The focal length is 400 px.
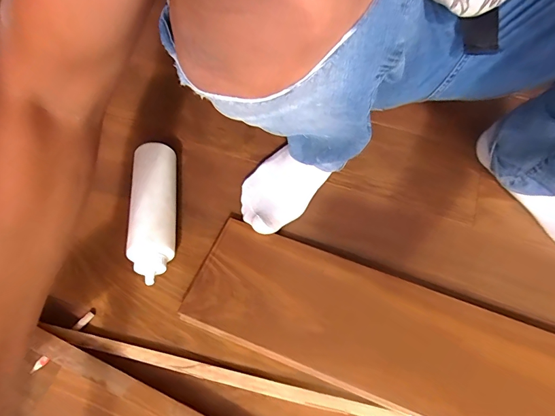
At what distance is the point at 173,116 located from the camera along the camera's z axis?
68.5 cm

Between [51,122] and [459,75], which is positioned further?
[459,75]

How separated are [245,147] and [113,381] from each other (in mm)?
390

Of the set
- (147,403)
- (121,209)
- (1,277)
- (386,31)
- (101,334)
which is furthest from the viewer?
(121,209)

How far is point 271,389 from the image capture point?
1.552 feet

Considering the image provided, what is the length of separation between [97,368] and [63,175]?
10.02 inches

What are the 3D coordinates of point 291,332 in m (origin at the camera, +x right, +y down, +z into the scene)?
(0.017, 0.153, 0.491)

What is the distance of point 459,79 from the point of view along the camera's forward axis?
0.497 metres

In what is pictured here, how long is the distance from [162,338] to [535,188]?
0.526 m

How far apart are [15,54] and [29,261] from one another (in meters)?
0.145

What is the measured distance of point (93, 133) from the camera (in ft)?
1.151

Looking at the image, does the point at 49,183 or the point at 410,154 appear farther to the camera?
the point at 410,154

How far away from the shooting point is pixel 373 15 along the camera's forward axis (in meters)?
0.231

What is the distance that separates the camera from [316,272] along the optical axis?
53.9cm

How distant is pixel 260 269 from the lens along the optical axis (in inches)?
21.23

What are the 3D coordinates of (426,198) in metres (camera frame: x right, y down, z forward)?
(0.230, -0.015, 0.616)

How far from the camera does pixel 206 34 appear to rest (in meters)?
0.215

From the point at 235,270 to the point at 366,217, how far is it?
0.694 feet

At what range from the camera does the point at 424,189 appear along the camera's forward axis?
62.5cm

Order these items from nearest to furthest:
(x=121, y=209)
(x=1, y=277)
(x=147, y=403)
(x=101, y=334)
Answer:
(x=1, y=277) → (x=147, y=403) → (x=101, y=334) → (x=121, y=209)

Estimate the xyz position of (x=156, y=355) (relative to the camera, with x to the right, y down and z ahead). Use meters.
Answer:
(-0.148, 0.180, 0.488)

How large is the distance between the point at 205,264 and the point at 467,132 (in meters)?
0.485

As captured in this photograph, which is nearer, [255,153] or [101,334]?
[101,334]
